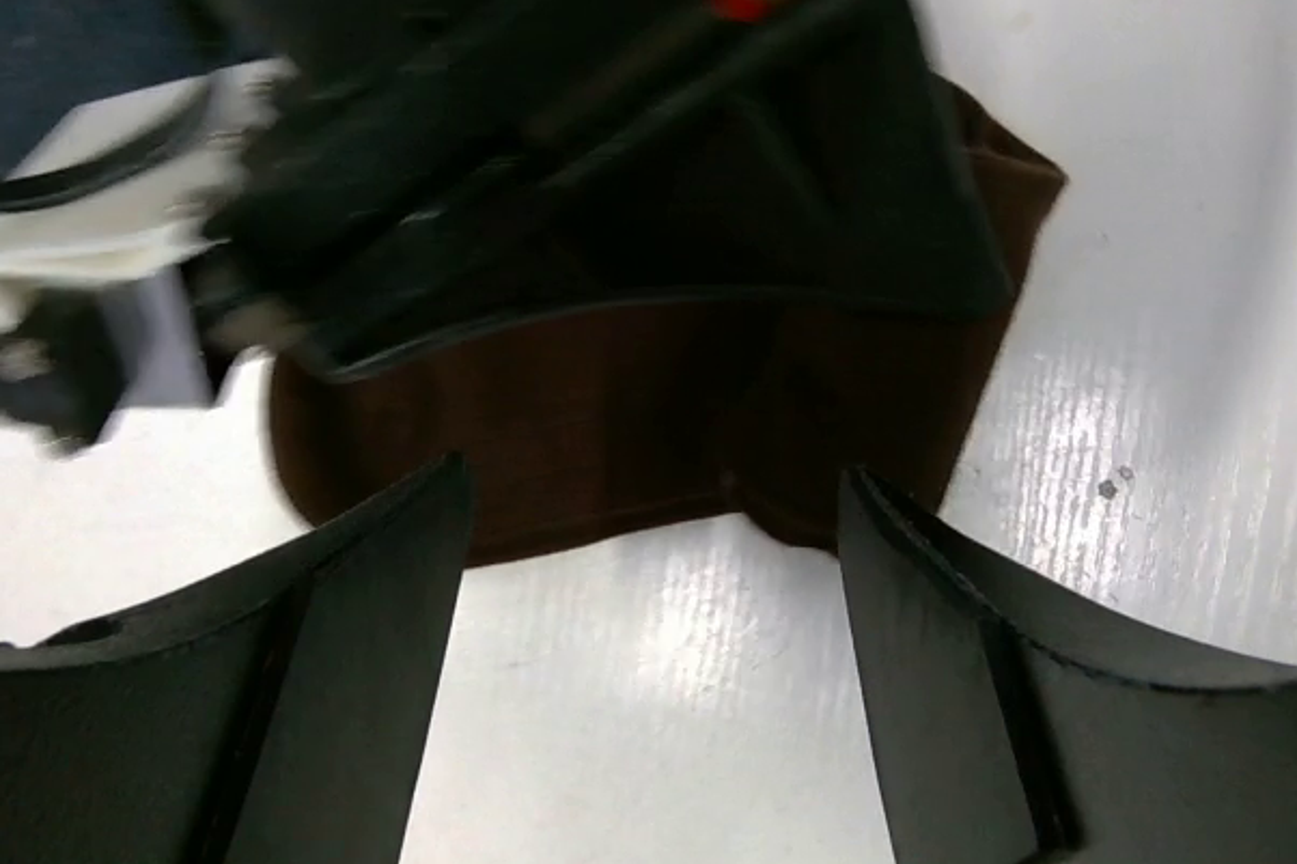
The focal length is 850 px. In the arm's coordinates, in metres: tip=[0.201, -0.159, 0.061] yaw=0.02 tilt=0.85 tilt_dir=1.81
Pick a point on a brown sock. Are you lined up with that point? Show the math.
Brown sock: at (619, 419)
Spot straight below the gripper: (712, 444)
Gap right in the image ≈ -0.023 m
Gap up in the image ≈ 0.005 m
Image right, in the arm's axes = (cos(yaw), sin(yaw)) = (cos(0.02), sin(0.02)) = (1.000, 0.020)
Image up, in the arm's axes = (-sin(yaw), cos(yaw)) = (-0.020, 1.000)
Move = gap right * image right + gap up * image up = -0.023 * (1.000, 0.020) + 0.005 * (-0.020, 1.000) = (-0.023, 0.005) m
New position = tip + move = (0.201, -0.159) + (-0.023, 0.005) = (0.178, -0.154) m
Distance to move = sqrt((-0.023)^2 + 0.005^2) = 0.024 m
Lined up (within 0.02 m)? 0.024 >= 0.02, so no
